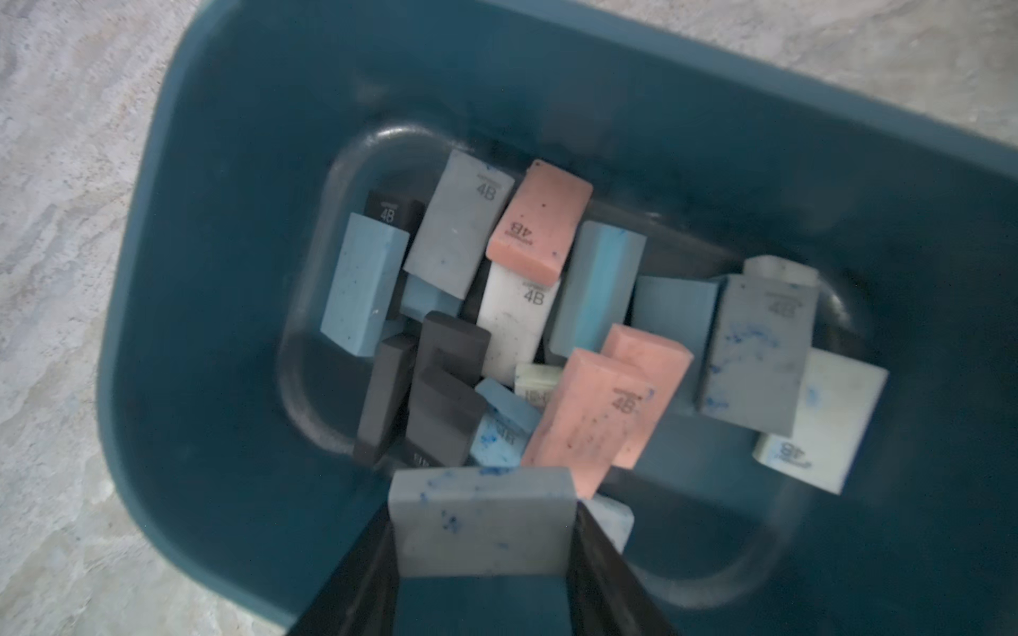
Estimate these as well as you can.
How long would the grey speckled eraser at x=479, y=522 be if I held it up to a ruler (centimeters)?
4 cm

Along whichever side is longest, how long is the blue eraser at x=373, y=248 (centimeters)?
4 cm

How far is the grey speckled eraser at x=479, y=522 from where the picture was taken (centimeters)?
8 cm

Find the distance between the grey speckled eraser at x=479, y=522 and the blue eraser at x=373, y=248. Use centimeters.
9 cm

